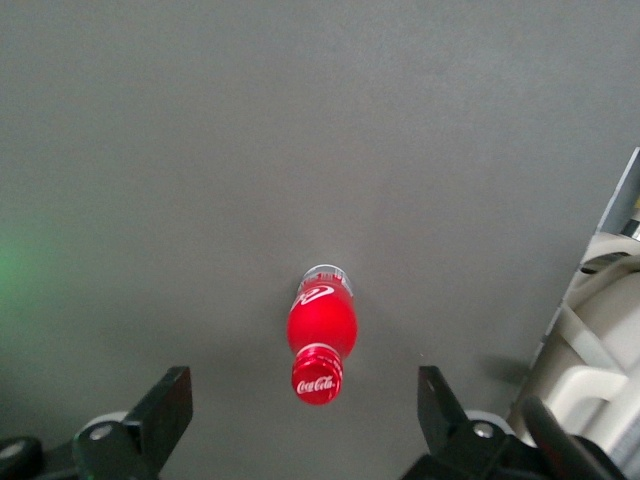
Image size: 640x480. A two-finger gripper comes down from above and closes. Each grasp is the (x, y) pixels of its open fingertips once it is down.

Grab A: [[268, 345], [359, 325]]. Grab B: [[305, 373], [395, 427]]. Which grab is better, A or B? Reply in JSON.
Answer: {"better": "A", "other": "finger_hits_object"}

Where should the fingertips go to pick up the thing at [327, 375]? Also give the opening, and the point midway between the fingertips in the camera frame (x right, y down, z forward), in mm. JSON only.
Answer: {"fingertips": [[264, 330], [376, 357]], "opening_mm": 68, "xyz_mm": [-2, 61, 227]}

